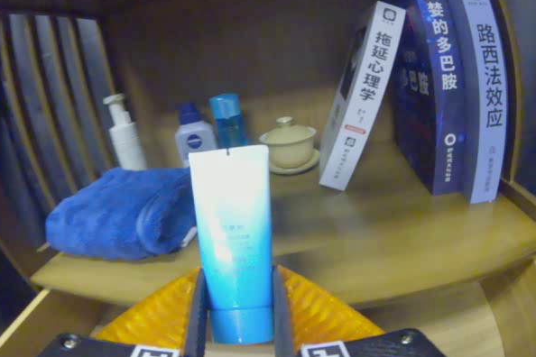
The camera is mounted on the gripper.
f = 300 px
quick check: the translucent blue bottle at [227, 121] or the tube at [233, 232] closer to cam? the tube
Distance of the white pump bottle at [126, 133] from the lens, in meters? 0.430 m
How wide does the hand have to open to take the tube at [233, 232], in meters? 0.032 m
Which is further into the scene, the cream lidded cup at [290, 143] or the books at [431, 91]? the cream lidded cup
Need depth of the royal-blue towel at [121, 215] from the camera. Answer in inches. 10.5 in
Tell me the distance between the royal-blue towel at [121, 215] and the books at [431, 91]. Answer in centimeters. 33.5 cm
